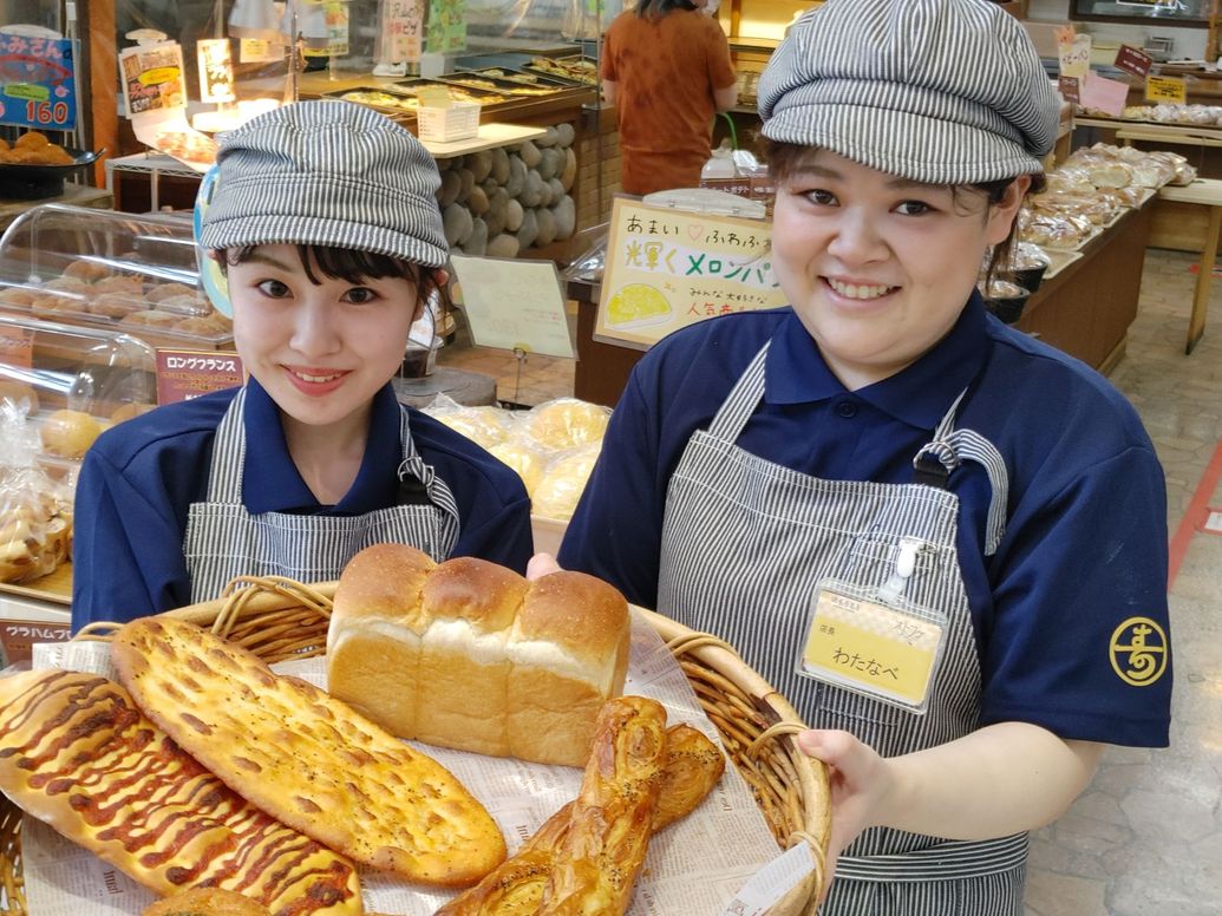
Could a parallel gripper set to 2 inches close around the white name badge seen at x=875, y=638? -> No.
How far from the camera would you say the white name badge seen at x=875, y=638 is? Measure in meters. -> About 1.389 meters.
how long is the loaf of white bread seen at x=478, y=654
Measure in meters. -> About 0.207 meters.
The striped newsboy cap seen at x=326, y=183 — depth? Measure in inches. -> About 55.4 inches.
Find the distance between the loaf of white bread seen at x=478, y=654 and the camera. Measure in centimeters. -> About 139.0 centimeters.
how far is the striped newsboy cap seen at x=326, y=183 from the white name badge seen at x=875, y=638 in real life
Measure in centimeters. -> About 50.1 centimeters.
